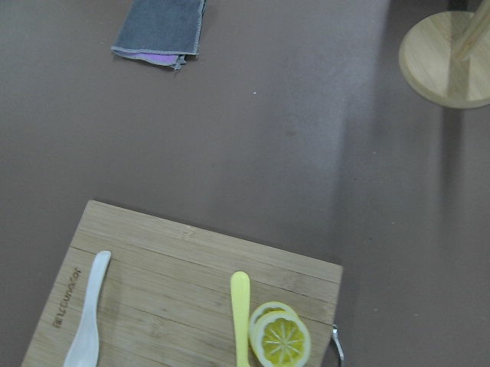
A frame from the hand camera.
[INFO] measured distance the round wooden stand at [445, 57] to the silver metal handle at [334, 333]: 38 cm
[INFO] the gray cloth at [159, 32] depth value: 55 cm
